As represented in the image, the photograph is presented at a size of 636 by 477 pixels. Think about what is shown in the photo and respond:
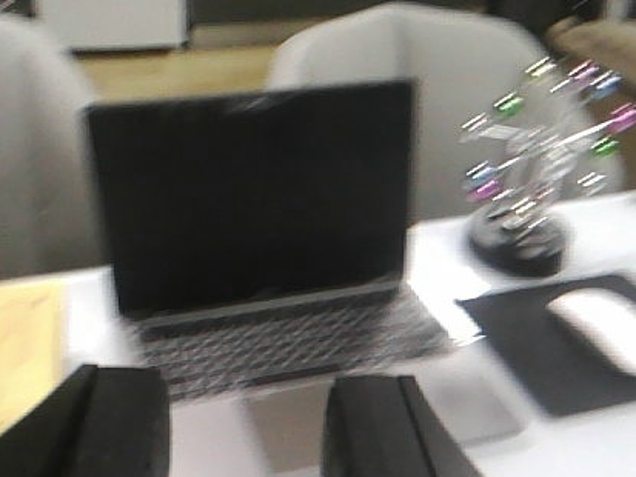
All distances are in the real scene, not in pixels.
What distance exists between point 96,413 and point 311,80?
0.875 metres

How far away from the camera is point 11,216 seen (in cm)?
97.9

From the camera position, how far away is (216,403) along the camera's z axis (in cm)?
61.3

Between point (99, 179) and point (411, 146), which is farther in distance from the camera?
point (411, 146)

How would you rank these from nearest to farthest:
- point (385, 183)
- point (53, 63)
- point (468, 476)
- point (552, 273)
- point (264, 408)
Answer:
point (468, 476) < point (264, 408) < point (385, 183) < point (552, 273) < point (53, 63)

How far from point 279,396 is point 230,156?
0.209 m

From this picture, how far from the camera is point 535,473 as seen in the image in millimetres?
598

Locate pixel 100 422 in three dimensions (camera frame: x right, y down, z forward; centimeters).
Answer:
(-2.9, 2.4, 9.8)

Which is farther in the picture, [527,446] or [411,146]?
[411,146]

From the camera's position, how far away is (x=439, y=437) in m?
0.098

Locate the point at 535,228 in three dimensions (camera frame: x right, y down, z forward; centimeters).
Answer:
(22.7, -1.0, 81.7)

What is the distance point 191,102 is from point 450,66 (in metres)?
0.502

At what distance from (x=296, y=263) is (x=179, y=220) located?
12.8 cm

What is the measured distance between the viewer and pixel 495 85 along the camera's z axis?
1019 mm

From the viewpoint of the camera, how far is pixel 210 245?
0.684 m

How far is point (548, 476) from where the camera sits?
0.596m

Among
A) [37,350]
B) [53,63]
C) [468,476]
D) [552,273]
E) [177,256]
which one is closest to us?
[468,476]

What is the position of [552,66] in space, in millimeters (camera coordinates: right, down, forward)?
(215, -159, 725)

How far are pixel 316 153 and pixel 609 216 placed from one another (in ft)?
1.379

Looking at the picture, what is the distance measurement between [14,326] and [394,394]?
0.539 meters

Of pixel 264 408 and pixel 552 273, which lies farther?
pixel 552 273

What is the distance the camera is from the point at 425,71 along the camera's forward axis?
102.3cm

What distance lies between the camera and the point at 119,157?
613 millimetres
